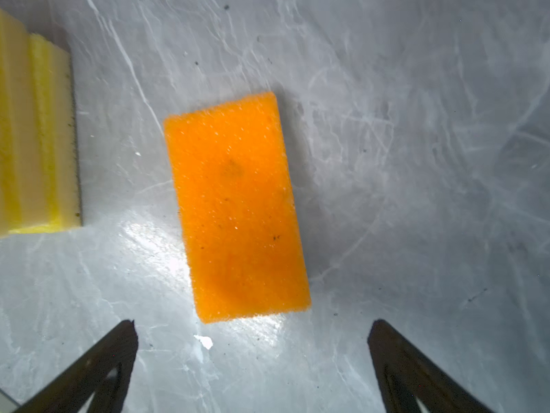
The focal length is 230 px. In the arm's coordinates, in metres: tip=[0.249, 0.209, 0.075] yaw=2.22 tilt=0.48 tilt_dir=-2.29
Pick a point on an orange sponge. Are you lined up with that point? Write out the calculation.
Orange sponge: pixel (226, 144)
Spot straight below the gripper: (264, 300)
Error right in the picture ≈ -0.023 m
Error up in the picture ≈ 0.082 m
Picture right, in the arm's axes = (cos(yaw), sin(yaw)) = (cos(2.22), sin(2.22)) = (-0.605, 0.797)
Picture up, in the arm's axes = (-sin(yaw), cos(yaw)) = (-0.797, -0.605)
Move = error right · picture right + error up · picture up = -0.023 · (-0.605, 0.797) + 0.082 · (-0.797, -0.605) = (-0.051, -0.068) m
New position = tip + move = (0.249, 0.209) + (-0.051, -0.068) = (0.198, 0.141) m
Distance to move = √((-0.051)² + (-0.068)²) = 0.085 m
Lined up (within 0.02 m)? 0.085 ≥ 0.02, so no
